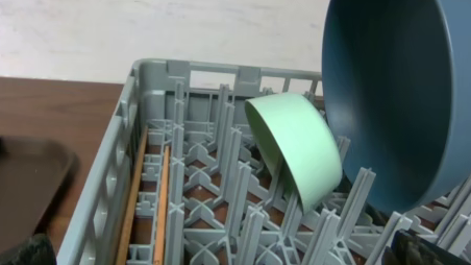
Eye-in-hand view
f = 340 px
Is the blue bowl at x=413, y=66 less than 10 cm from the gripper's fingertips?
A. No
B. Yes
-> A.
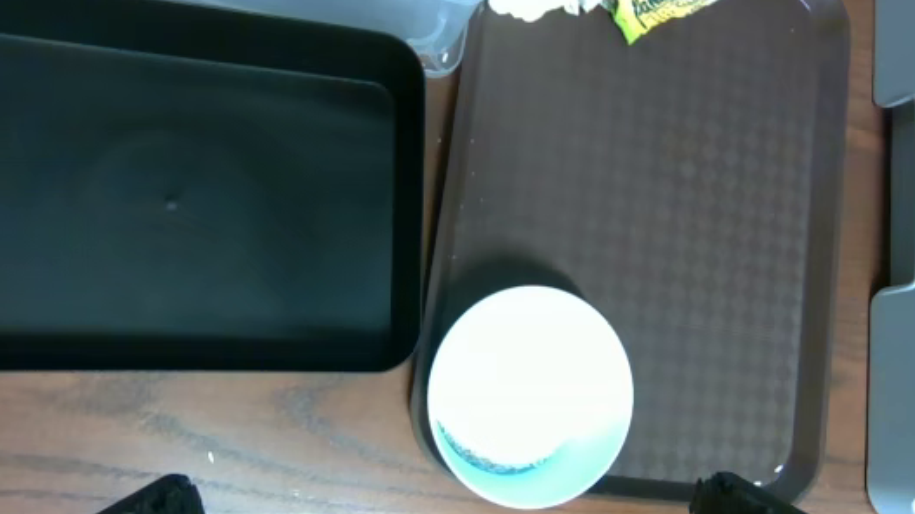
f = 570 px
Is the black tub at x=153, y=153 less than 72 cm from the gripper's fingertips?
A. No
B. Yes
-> B.
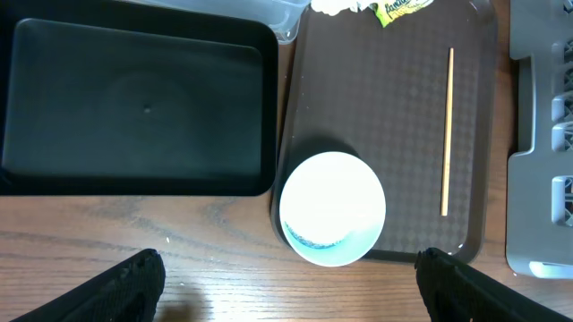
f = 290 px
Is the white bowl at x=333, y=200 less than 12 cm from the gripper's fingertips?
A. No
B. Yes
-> A.
